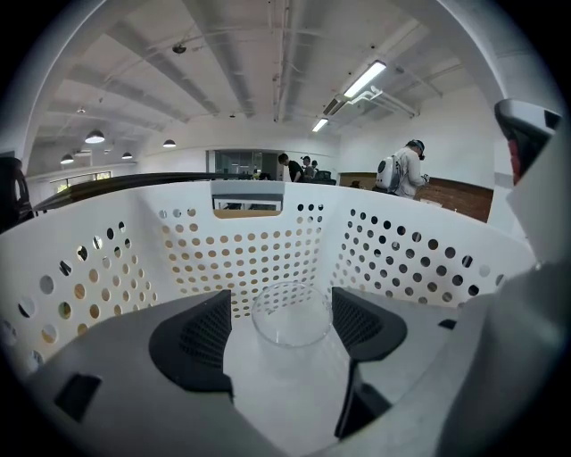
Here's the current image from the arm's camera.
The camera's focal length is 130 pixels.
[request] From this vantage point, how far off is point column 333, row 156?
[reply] 5.639 m
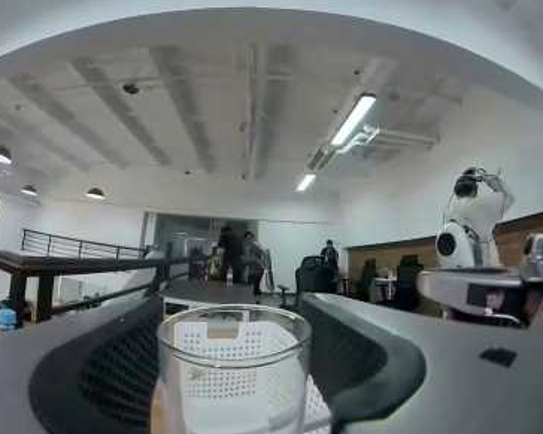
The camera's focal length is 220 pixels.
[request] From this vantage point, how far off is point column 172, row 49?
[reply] 2.285 m
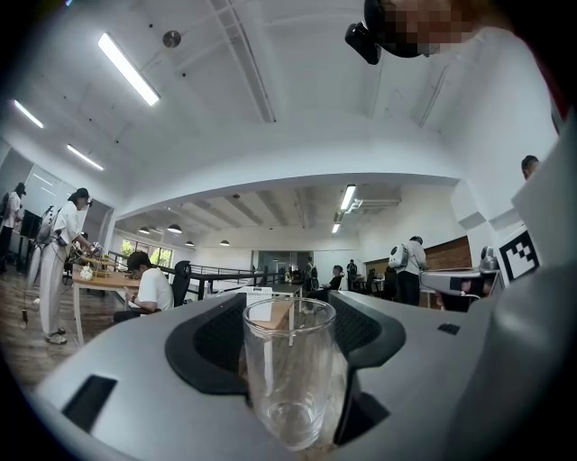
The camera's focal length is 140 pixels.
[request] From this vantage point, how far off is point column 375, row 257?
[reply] 4.756 m
